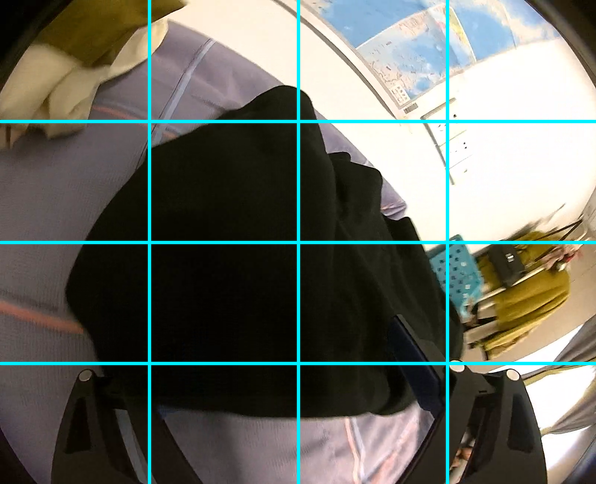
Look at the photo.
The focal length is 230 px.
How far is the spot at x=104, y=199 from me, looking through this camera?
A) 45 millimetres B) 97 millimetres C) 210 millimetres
B
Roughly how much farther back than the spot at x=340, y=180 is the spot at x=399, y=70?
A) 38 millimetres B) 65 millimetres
B
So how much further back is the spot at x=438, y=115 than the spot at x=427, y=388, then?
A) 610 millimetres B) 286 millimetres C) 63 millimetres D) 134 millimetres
B
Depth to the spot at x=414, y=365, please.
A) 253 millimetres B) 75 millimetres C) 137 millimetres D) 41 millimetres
B
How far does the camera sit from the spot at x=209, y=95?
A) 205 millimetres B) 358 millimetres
A
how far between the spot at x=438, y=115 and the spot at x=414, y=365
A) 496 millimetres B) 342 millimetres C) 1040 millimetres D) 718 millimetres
A
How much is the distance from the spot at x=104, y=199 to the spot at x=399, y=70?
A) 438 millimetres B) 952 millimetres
A
